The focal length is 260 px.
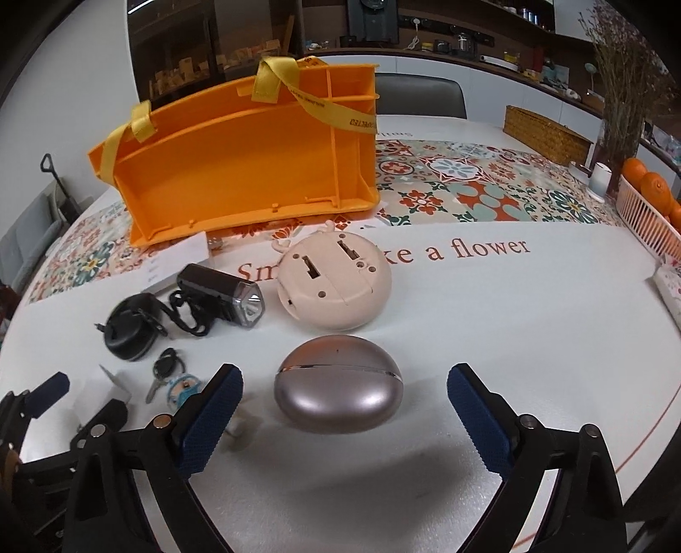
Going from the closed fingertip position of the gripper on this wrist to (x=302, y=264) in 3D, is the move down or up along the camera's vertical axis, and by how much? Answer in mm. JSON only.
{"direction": "up", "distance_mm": 54}

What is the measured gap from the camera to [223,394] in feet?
0.306

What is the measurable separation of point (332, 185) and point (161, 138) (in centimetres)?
16.9

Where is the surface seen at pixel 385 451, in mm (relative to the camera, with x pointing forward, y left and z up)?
(116, -21, -81)

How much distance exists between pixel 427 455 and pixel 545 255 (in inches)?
8.76

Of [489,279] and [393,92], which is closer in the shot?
[489,279]

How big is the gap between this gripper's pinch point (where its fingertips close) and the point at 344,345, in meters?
0.011

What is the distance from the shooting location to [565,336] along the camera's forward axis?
0.148 meters

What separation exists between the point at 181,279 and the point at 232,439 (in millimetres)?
118

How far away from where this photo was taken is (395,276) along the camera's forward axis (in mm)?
196

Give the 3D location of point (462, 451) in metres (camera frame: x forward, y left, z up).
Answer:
(0.111, -0.063, -0.084)

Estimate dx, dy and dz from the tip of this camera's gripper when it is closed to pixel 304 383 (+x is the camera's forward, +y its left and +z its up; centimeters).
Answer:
(-1.1, 2.0, -0.6)

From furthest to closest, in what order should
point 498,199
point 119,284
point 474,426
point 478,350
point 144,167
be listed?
point 498,199, point 119,284, point 144,167, point 478,350, point 474,426

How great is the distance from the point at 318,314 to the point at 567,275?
0.779 feet

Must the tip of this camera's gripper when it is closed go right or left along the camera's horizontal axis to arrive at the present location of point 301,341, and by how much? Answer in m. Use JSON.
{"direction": "left", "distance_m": 0.028}

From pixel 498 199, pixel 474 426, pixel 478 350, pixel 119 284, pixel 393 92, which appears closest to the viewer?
pixel 474 426

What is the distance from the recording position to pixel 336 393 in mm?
115

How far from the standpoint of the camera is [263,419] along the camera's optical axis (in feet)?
0.426

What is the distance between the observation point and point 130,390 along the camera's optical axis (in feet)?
0.446

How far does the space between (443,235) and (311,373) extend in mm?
177

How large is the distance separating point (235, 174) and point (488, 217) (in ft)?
0.859

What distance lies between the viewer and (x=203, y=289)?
0.159m

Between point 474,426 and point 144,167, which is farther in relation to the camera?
point 144,167

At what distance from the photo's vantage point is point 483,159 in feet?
1.215

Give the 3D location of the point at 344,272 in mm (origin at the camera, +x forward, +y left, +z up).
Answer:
(153, 0, 12)

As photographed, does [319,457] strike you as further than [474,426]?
Yes

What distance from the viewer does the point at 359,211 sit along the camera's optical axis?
258 millimetres
